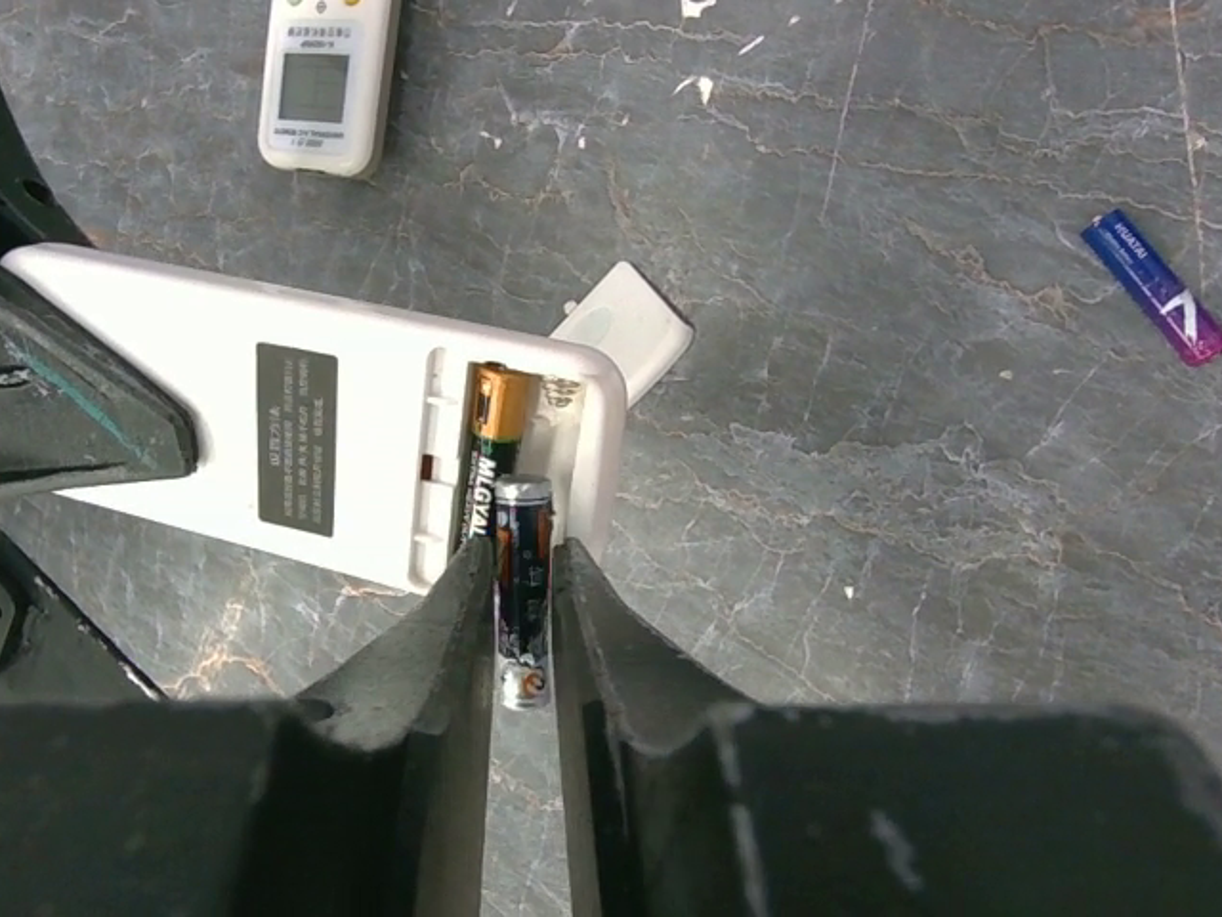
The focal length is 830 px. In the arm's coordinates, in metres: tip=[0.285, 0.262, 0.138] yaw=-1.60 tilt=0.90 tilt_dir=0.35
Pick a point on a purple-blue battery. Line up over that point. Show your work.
Purple-blue battery: at (1112, 237)
Where the gripper would land: (696, 486)
Gap right in the picture ~ 0.108 m
Gap up in the picture ~ 0.068 m
Picture right, in the arm's axes = (cos(yaw), sin(yaw)) = (cos(-1.60), sin(-1.60)) = (-0.029, -1.000)
Picture up, in the arm's axes = (-sin(yaw), cos(yaw)) = (1.000, -0.029)
Move = gap right * picture right + gap up * picture up = 0.108 * (-0.029, -1.000) + 0.068 * (1.000, -0.029) = (0.065, -0.110) m
New position = tip + move = (0.285, 0.262) + (0.065, -0.110) = (0.350, 0.152) m
Distance to move = sqrt(0.065**2 + (-0.110)**2) = 0.128 m
Lined up before the move (within 0.02 m)? 0.128 >= 0.02, so no
